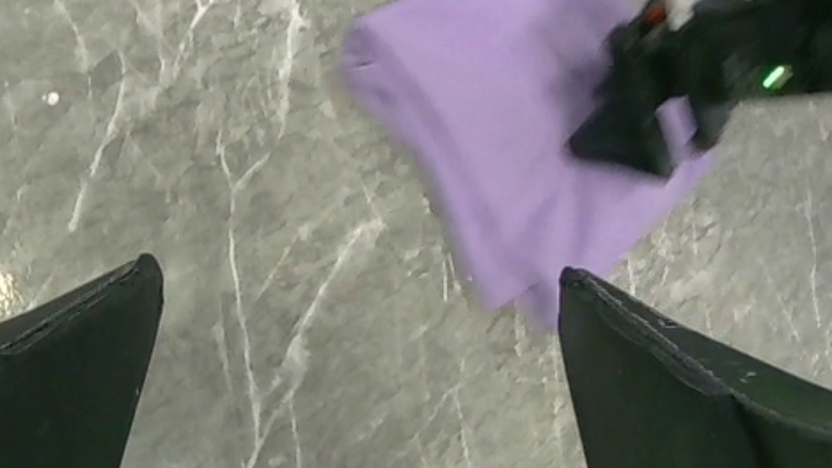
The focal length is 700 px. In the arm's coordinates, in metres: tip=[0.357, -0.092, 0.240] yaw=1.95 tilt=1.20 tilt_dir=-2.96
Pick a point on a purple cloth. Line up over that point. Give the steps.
Purple cloth: pixel (479, 68)
Going straight down, the gripper lands at: (168, 338)
Gap right in the image ≈ 0.182 m
Gap up in the image ≈ 0.184 m
Image right, in the arm's axes = (cos(yaw), sin(yaw)) = (cos(1.95), sin(1.95)) = (-0.370, 0.929)
Image up, in the arm's axes = (-sin(yaw), cos(yaw)) = (-0.929, -0.370)
Move = gap right × image right + gap up × image up = 0.182 × (-0.370, 0.929) + 0.184 × (-0.929, -0.370) = (-0.238, 0.101) m
Goal = tip + move = (0.357, -0.092) + (-0.238, 0.101) = (0.119, 0.009) m
Length of the move = √((-0.238)² + 0.101²) = 0.259 m
Lined up already (within 0.02 m)? 0.259 ≥ 0.02, so no
